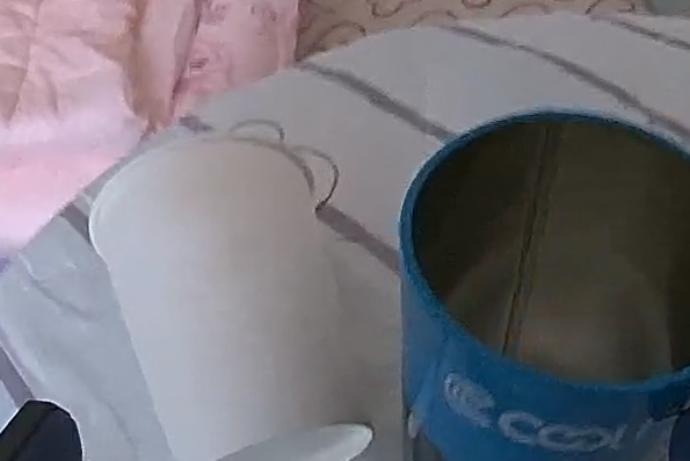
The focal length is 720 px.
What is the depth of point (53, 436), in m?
0.097
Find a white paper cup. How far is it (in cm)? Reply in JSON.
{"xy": [209, 236], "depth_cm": 18.4}
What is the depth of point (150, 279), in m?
0.184
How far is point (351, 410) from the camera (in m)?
0.172
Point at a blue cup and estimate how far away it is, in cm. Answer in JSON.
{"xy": [582, 267], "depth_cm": 15.4}
